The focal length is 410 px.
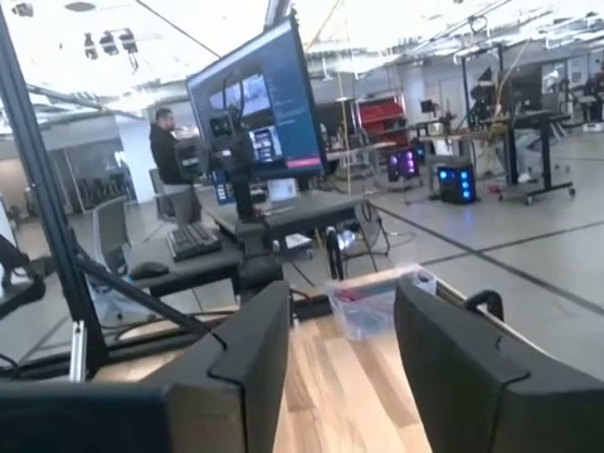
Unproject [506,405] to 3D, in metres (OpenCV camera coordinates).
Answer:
(0.029, 0.025, 0.057)

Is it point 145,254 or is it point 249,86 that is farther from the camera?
point 145,254

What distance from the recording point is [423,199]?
5508 mm

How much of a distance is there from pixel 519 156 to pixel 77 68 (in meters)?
5.243

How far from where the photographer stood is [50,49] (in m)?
4.420

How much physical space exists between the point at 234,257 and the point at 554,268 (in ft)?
8.645

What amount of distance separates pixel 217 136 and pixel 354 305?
16.18 inches

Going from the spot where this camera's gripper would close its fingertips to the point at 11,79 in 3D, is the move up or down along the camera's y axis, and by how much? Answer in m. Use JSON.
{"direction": "up", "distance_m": 0.270}

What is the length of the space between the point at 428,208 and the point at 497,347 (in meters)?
5.231

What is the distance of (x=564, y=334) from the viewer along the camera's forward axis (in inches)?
83.85

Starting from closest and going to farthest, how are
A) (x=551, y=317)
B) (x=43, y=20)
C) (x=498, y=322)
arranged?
(x=498, y=322)
(x=551, y=317)
(x=43, y=20)

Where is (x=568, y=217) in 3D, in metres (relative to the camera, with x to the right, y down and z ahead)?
(2.528, -0.090, 3.852)

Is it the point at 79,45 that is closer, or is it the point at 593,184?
the point at 79,45

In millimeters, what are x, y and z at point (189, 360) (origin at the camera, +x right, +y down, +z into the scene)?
(-18, 21, 64)

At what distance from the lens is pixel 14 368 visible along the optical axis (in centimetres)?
83.2

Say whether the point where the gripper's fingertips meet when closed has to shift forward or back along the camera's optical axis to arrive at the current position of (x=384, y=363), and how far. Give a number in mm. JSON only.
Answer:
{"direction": "forward", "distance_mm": 565}

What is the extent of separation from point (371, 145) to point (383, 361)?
16.862ft

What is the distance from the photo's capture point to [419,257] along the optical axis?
352.6 cm

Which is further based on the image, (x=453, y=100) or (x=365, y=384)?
(x=453, y=100)

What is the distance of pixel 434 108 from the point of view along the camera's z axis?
5.458m

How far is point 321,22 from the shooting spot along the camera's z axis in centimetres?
510.5

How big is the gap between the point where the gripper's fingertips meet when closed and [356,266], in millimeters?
3489

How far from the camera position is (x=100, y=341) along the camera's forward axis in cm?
82.3

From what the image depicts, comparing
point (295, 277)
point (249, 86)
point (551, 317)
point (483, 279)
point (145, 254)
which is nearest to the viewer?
point (249, 86)

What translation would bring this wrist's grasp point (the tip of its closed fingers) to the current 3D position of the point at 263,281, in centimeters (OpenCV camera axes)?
(-9.1, 9.5, 74.5)

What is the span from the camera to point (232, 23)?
461.5 centimetres

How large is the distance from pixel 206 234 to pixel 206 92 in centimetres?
48.8
